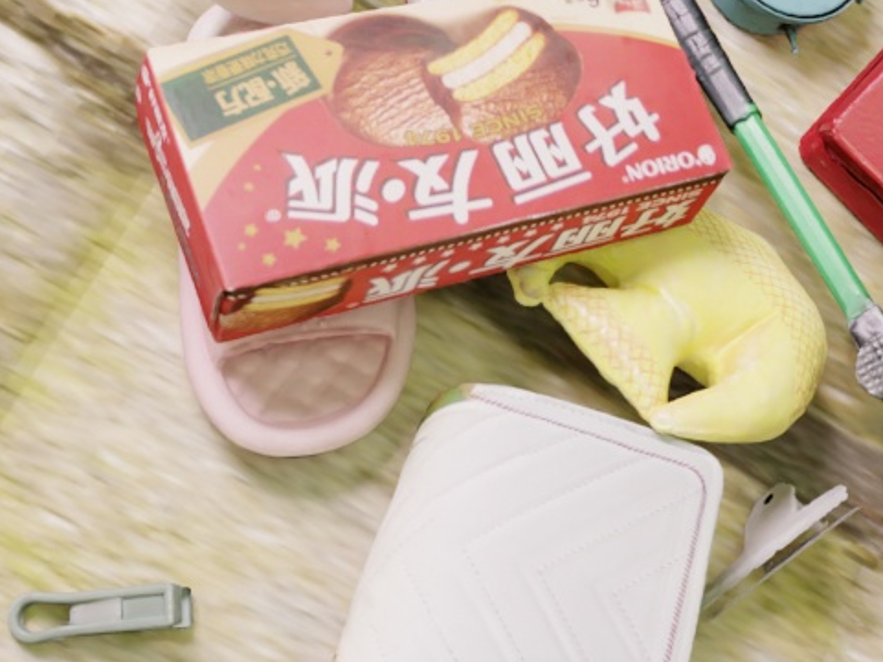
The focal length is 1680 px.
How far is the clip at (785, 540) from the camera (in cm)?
83.1
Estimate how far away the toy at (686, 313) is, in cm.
81.6
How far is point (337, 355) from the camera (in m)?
0.743
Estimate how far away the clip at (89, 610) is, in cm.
71.7
